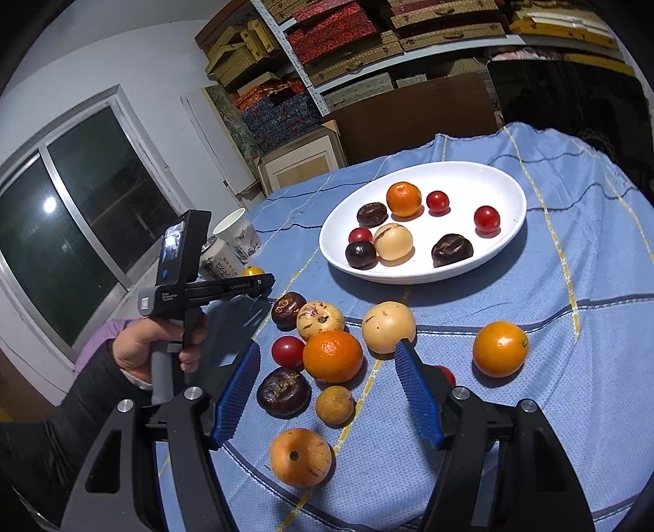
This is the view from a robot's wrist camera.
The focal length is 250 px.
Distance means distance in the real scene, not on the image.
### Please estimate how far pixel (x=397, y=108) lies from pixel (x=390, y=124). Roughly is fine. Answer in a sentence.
The Euclidean distance from pixel (x=397, y=108) to pixel (x=390, y=124) measures 10 centimeters.

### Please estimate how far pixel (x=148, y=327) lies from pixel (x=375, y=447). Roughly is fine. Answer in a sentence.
The Euclidean distance from pixel (x=148, y=327) to pixel (x=375, y=447) measures 22 centimeters.

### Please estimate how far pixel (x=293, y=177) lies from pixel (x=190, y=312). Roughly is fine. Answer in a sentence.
The Euclidean distance from pixel (x=293, y=177) to pixel (x=190, y=312) measures 140 centimeters.

